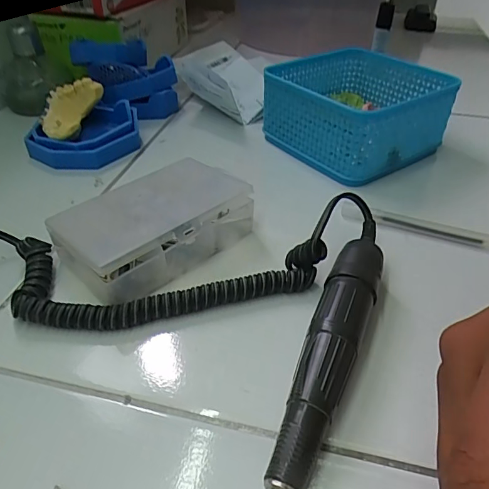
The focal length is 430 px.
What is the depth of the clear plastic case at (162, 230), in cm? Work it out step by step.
Endpoints: (68, 267), (252, 187)
Real size ≈ 13.0 cm
Size in pixels = √((252 − 68)² + (267 − 187)²) = 201 px
Distance = focal length × real size ÷ size in pixels = 430 × 13.0 ÷ 201 = 27.8 cm
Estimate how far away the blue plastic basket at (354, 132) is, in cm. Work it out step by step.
Endpoints: (262, 118), (449, 118)
Real size ≈ 17.2 cm
Size in pixels = 449 − 262 = 187 px
Distance = focal length × real size ÷ size in pixels = 430 × 17.2 ÷ 187 = 39.6 cm
